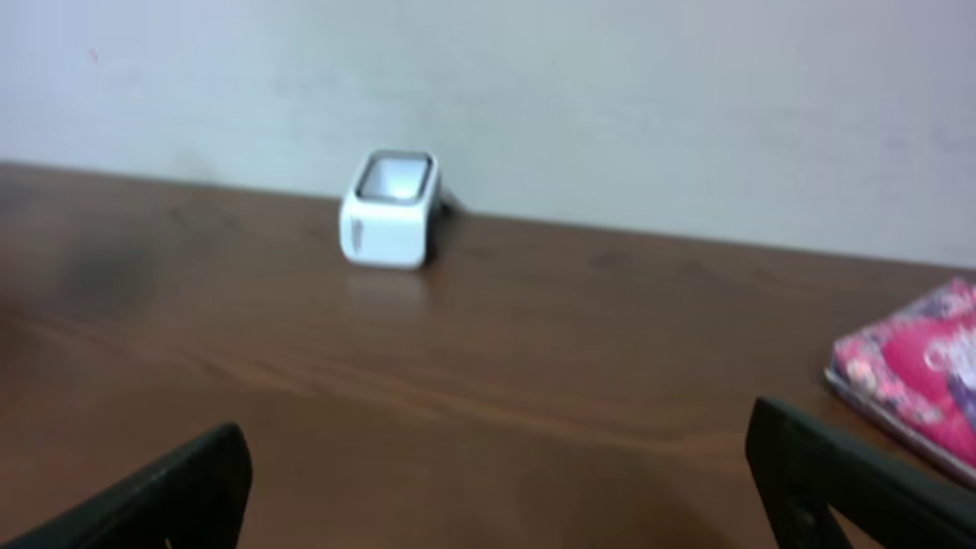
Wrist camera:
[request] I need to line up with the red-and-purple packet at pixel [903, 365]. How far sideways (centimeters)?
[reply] 26.3 centimeters to the right to line up with the red-and-purple packet at pixel [903, 365].
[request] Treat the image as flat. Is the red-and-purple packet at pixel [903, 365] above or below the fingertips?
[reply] The red-and-purple packet at pixel [903, 365] appears above the fingertips in the image.
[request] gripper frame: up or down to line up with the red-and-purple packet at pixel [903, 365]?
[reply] To aim directly at the red-and-purple packet at pixel [903, 365], the end effector must shift, in its own frame, down.
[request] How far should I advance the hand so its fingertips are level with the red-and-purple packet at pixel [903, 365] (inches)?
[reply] About 7.4 inches.
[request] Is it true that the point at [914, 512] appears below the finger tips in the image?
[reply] Yes.
